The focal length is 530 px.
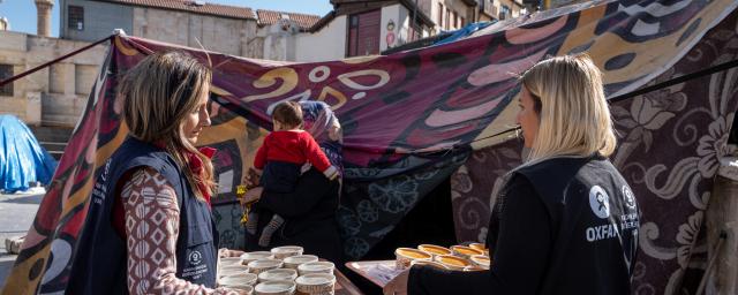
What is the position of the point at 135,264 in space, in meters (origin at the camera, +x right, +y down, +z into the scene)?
(-0.55, 0.28, 1.25)

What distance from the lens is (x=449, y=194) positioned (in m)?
3.73

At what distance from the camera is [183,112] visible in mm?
1390

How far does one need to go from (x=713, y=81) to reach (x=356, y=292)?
6.32 ft

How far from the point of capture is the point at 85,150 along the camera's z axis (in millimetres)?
3723

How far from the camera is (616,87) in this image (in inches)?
107

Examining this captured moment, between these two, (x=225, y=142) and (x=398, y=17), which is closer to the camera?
(x=225, y=142)

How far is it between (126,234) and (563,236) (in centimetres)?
107

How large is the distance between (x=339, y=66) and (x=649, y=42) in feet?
7.38

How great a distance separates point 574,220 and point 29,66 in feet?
101

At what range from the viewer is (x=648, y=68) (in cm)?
268

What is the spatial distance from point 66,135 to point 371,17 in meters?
15.1

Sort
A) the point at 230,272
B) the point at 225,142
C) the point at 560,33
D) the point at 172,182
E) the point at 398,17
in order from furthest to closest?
the point at 398,17 > the point at 225,142 > the point at 560,33 > the point at 230,272 > the point at 172,182

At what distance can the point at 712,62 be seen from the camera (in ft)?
8.38

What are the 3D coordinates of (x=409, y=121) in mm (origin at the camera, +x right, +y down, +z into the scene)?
(278, -176, 3596)

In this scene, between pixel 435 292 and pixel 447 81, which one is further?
pixel 447 81

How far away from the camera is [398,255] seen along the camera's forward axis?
2240 mm

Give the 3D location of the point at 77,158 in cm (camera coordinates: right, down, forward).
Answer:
(-206, 8, 374)

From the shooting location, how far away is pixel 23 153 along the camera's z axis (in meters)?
11.5

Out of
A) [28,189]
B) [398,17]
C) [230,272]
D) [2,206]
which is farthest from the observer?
[398,17]

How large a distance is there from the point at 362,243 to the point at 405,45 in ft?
14.6

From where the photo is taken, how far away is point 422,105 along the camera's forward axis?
369 cm

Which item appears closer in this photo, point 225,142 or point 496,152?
point 496,152
